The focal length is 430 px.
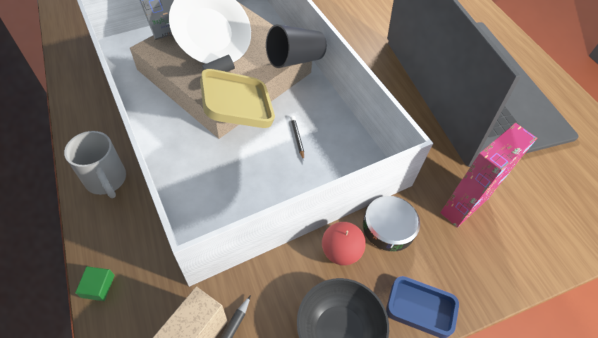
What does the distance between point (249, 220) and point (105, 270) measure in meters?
0.229

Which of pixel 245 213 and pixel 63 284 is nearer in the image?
pixel 245 213

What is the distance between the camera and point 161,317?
0.602 m

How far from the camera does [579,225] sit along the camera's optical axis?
718mm

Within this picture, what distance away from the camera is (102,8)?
870 mm

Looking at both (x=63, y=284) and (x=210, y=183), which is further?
(x=63, y=284)

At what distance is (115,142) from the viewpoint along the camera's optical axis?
30.24 inches

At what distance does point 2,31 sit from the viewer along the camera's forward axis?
4.532 ft

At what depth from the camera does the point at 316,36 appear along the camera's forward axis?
78.1 cm

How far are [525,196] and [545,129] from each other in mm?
162

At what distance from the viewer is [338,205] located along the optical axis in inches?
25.96

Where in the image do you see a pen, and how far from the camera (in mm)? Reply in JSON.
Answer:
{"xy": [297, 136], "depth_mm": 780}

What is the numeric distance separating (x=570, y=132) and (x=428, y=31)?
1.107 ft

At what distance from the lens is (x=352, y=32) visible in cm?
97.4

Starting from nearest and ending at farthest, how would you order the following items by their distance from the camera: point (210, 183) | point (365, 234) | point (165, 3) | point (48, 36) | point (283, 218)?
point (283, 218), point (365, 234), point (210, 183), point (165, 3), point (48, 36)

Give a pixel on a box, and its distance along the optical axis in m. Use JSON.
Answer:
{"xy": [487, 173], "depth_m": 0.589}

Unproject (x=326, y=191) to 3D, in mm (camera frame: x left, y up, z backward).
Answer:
(-38, -31, -600)

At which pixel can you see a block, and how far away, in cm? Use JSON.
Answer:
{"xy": [95, 284], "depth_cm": 59.8}

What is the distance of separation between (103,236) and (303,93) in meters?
0.443

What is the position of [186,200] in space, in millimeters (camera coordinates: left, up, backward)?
(184, -51, -706)

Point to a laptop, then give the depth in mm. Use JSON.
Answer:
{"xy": [470, 78], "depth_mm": 687}
